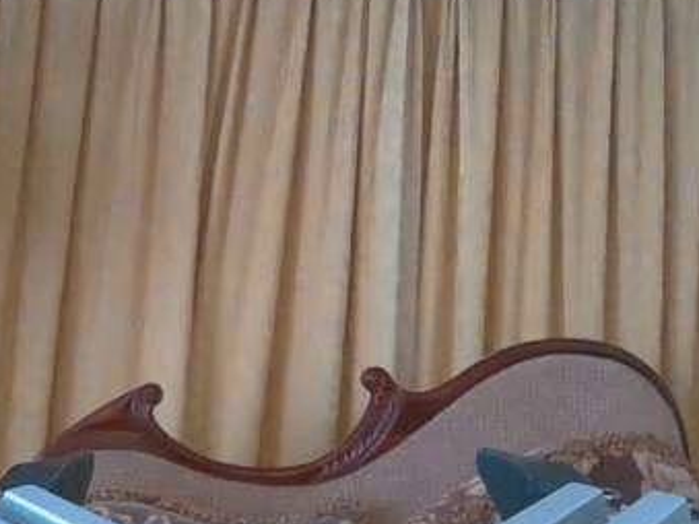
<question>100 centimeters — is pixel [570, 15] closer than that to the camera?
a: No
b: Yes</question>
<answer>a</answer>
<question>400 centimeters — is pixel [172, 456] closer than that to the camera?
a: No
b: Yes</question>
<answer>b</answer>
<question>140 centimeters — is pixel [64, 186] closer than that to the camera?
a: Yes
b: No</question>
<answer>b</answer>
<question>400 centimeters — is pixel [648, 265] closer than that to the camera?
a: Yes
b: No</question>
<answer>a</answer>
